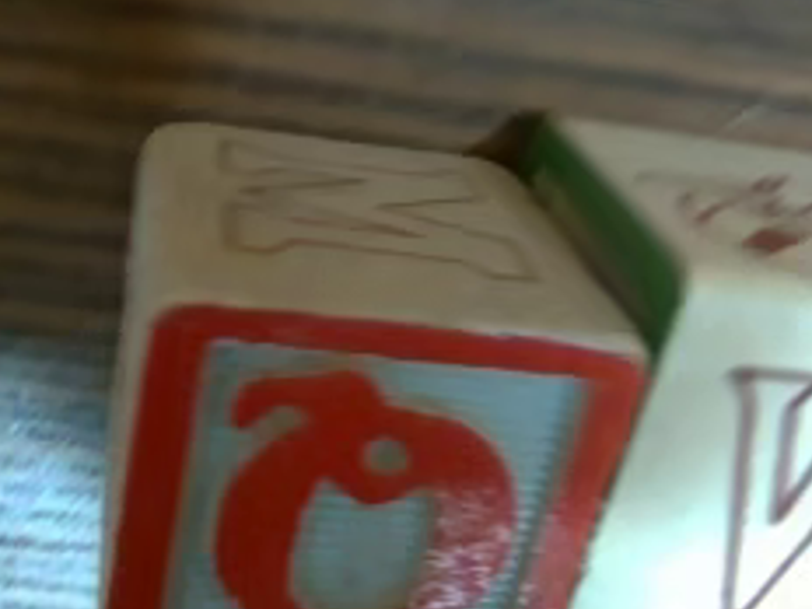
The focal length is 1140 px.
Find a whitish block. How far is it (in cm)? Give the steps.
Pixel: (383, 351)
Edges: (115, 403), (617, 454)
Size in pixels = sqrt((617 - 115)^2 + (454 - 403)^2) = 505 px
Actual size: about 3.0 cm
Depth = focal length * actual size / size in pixels = 1140 * 3.0 / 505 = 6.8 cm
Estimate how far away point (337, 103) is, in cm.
8.9
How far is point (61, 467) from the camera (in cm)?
10.2
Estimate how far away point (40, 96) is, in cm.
8.7
